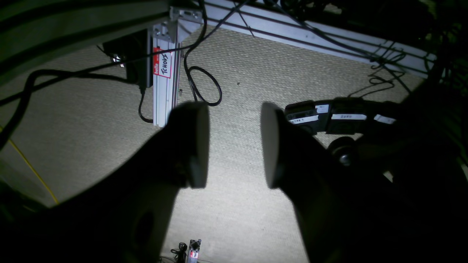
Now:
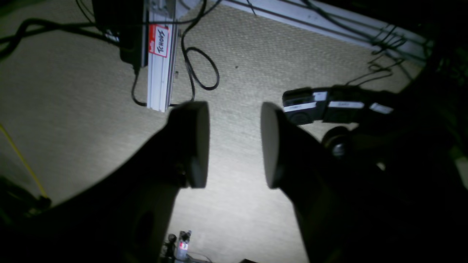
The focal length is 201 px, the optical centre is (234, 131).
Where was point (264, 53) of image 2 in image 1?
[265, 70]
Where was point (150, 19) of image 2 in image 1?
[154, 44]
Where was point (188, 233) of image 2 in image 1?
[198, 242]
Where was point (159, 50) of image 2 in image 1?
[163, 72]
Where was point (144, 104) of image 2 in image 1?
[151, 121]
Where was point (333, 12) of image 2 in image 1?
[329, 31]
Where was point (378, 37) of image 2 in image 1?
[376, 53]
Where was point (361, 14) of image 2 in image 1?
[358, 32]
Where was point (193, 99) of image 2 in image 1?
hidden
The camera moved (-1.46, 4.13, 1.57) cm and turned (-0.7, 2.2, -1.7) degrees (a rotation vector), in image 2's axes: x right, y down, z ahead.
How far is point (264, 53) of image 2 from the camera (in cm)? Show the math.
Same point in image 1: (265, 70)
Lens distortion: small
Corrected for the turn = (265, 70) rotated by (0.7, -2.2, 1.7) degrees = (259, 68)
Shift in y = 68 − 53 = 15 px
Pixels from centre = 68 − 131 = -63 px
Depth = (focal length × move down − pixels from centre × move ahead) ÷ shift = (201 × 4.13 − (-63) × 1.57) ÷ 15 = (830.13 − (-98.91)) ÷ 15 = 929.04 ÷ 15 = 61.9 cm
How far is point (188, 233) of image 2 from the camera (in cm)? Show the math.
Same point in image 1: (198, 242)
Lens distortion: small
Corrected for the turn = (198, 242) rotated by (0.7, -2.2, 1.7) degrees = (187, 238)
Shift in y = 238 − 233 = 5 px, too small to triangulate
Depth ≈ 126.0 cm
